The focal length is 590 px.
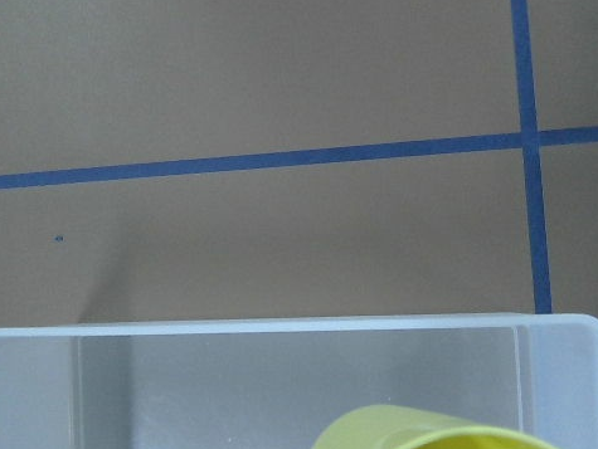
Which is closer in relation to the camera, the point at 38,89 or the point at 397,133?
the point at 397,133

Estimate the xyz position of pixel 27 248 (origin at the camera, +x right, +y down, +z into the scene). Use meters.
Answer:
(-0.192, 0.017, 0.405)

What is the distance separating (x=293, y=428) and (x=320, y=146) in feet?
0.609

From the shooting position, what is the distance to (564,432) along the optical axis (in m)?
0.330

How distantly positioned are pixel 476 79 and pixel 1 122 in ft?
1.075

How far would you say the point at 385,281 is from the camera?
38.0 cm

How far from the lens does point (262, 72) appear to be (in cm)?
39.5

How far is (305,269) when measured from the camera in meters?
0.386

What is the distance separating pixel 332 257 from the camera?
0.384 m

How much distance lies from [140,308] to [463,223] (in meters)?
0.221

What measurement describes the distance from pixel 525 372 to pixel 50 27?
395mm

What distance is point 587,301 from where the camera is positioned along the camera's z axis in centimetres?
36.9

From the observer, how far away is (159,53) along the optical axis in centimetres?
40.2

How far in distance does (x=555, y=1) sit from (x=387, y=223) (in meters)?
0.174

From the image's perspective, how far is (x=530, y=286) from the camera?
0.372 m

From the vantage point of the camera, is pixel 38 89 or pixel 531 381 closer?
pixel 531 381

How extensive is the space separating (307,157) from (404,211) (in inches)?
2.85

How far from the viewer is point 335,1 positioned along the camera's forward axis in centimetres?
39.3

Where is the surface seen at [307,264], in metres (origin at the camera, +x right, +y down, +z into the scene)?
(0.006, 0.027, 0.386)

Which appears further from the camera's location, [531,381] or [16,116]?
[16,116]

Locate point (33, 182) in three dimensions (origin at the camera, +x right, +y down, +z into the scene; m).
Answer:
(-0.188, -0.030, 0.407)
